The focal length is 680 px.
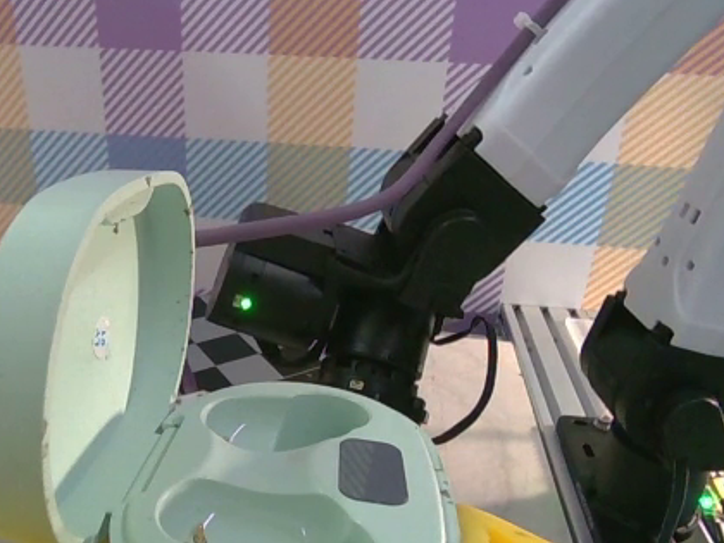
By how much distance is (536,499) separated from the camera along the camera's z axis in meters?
0.486

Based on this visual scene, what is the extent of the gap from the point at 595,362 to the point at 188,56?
0.483 m

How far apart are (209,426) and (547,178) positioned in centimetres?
27.1

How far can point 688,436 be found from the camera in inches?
15.71

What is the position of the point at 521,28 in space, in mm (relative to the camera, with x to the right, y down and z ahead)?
(77, -120, 350)

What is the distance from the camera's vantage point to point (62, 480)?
8.4 cm

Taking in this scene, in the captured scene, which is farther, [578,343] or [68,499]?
[578,343]

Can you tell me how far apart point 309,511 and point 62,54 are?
715 millimetres

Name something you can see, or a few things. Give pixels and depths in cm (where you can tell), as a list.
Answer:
- lid (69, 368)
- open mint green charging case (292, 531): 8.0 cm

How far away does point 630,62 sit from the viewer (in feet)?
1.061

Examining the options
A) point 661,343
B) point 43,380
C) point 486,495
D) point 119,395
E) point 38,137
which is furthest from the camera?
point 38,137

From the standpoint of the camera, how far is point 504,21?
0.660 m

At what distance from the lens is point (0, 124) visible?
2.318ft

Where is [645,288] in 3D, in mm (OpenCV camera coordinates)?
(164, 11, 415)

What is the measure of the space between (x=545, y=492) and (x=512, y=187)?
0.260 meters

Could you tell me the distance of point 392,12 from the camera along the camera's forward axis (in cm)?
65.8

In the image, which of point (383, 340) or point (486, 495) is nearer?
point (383, 340)

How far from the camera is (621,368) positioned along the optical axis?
418 mm
